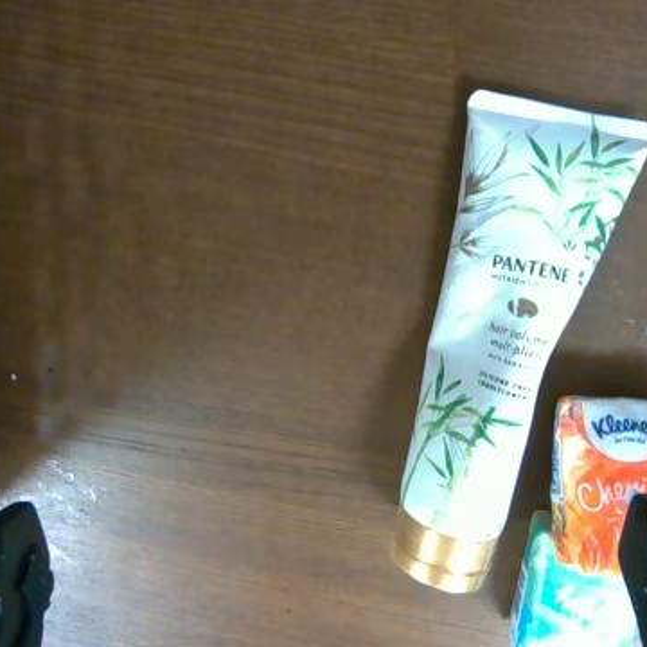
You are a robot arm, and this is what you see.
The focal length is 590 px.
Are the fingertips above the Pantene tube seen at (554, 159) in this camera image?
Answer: No
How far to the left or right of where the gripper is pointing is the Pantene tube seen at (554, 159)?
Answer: Right: 8.7 cm
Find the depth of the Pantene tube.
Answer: 23.4 cm
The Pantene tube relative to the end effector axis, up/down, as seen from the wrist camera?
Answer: Up: 2.9 cm
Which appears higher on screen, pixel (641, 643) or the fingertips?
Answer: The fingertips
